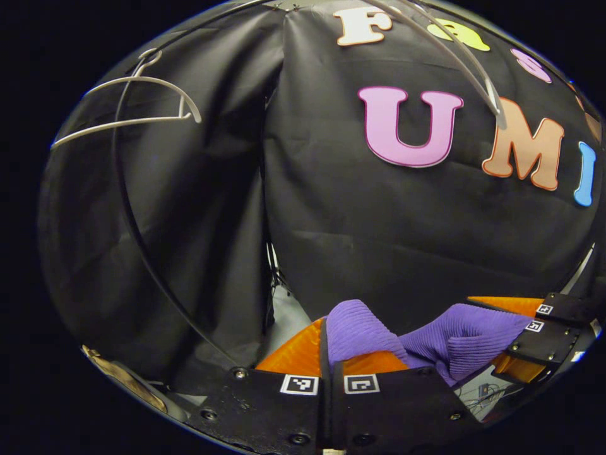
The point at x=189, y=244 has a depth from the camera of 497 mm.
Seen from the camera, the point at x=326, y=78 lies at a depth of 478 mm.
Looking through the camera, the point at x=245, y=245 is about 660 mm away.
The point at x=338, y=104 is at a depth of 516 mm.
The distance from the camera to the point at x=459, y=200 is 468 mm.
